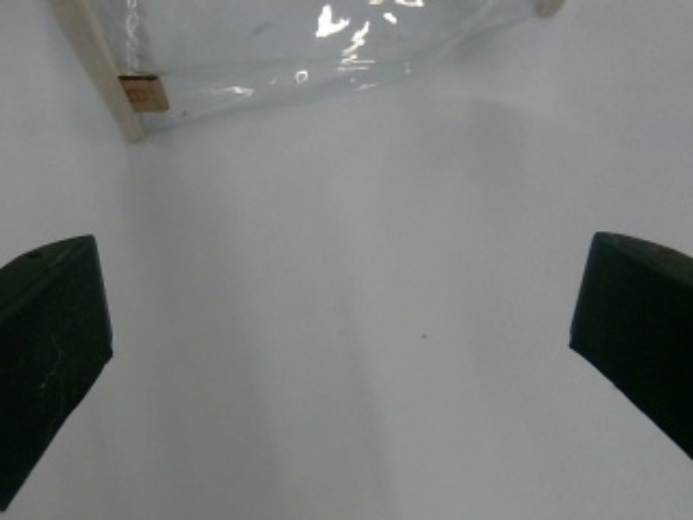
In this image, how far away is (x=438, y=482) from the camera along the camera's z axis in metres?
0.27

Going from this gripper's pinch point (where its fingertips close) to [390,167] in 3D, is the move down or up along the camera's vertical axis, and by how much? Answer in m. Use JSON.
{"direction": "up", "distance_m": 0.058}

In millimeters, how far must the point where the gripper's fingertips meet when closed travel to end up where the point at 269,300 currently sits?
155

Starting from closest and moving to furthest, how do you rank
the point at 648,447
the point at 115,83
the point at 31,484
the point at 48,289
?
the point at 48,289, the point at 115,83, the point at 31,484, the point at 648,447

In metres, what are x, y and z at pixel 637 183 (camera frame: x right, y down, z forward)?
(0.162, -0.043, 0.277)

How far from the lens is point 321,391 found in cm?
26.3

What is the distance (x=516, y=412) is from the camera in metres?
0.27

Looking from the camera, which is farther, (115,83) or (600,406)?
(600,406)

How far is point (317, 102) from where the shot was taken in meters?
0.26

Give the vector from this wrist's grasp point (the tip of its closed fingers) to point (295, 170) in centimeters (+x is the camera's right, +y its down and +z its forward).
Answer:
(-2.8, -5.7, 15.0)

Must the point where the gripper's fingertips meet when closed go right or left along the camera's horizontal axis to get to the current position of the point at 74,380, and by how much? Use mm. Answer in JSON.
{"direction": "left", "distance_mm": 44}

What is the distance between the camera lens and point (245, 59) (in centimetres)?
26.1

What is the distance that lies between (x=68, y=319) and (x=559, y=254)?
26.0 cm

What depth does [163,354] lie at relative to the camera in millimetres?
256

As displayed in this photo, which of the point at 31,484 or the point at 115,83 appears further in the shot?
the point at 31,484

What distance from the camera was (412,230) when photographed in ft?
0.88

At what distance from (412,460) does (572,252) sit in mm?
147

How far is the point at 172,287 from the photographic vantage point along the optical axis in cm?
25.7

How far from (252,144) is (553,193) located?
17.1cm

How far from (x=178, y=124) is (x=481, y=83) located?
6.77 inches

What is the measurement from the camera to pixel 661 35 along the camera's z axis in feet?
0.91

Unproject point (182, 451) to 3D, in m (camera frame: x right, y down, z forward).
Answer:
(-0.092, 0.108, 0.256)

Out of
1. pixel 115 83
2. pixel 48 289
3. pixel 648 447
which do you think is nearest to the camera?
pixel 48 289

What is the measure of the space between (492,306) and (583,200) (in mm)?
78

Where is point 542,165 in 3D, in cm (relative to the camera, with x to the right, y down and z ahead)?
(10.9, -5.3, 27.3)

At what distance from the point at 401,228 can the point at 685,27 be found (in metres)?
0.20

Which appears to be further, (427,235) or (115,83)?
(427,235)
